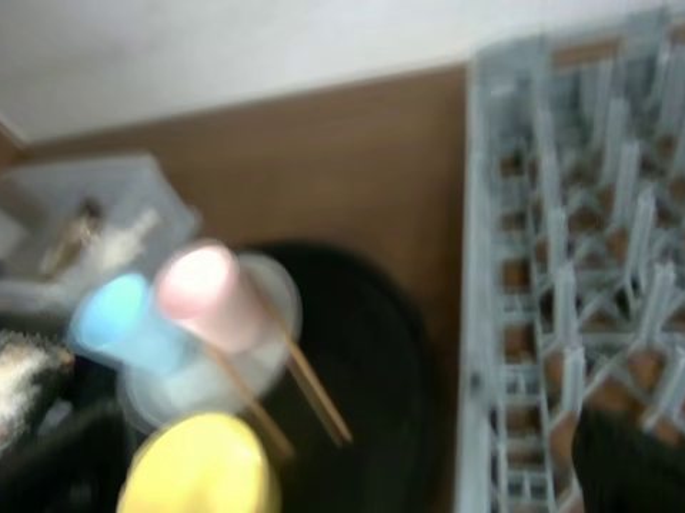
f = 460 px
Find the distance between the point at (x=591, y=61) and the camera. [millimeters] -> Maybe 443 mm.
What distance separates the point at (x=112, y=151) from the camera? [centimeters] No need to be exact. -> The camera is 84 cm from the point at (x=112, y=151).
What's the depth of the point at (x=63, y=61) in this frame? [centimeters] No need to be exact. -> Close to 80 cm.
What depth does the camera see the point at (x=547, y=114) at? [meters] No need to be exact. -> Close to 0.48 m.
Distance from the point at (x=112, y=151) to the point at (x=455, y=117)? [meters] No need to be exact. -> Just about 0.62 m.
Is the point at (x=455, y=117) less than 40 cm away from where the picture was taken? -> no
